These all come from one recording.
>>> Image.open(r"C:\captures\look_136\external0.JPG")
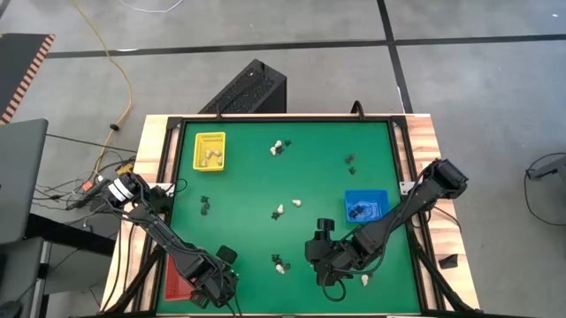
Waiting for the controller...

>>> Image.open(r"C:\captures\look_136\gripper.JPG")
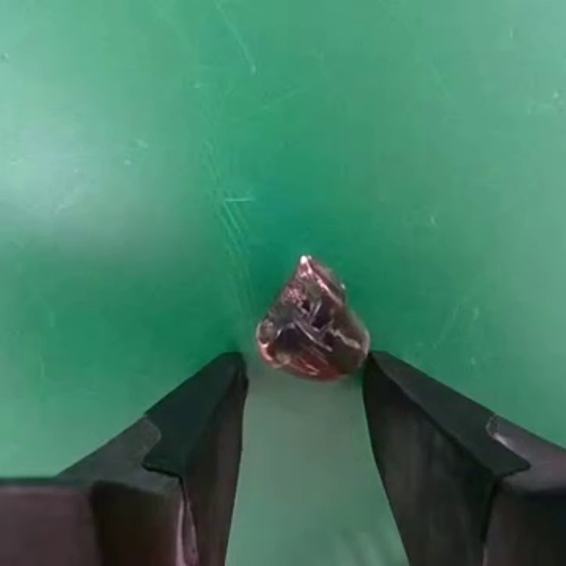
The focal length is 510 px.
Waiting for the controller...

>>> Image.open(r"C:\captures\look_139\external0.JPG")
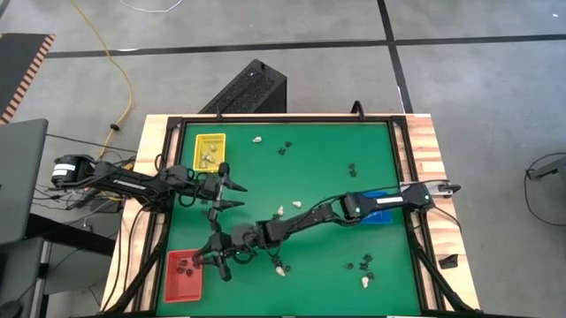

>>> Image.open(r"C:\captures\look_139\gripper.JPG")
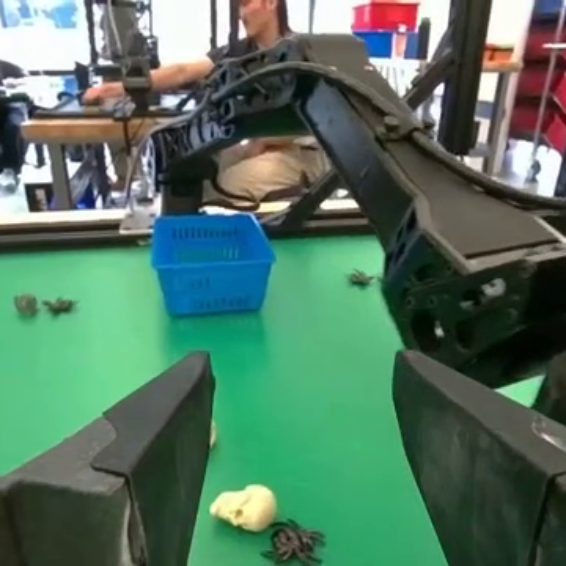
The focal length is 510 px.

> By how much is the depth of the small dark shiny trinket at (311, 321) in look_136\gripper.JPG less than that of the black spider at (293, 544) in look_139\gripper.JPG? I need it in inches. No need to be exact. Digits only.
6
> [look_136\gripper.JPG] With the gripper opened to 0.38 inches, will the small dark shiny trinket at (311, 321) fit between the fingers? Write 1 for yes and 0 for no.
0
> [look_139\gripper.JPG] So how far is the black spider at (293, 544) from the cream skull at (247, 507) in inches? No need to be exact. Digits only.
1
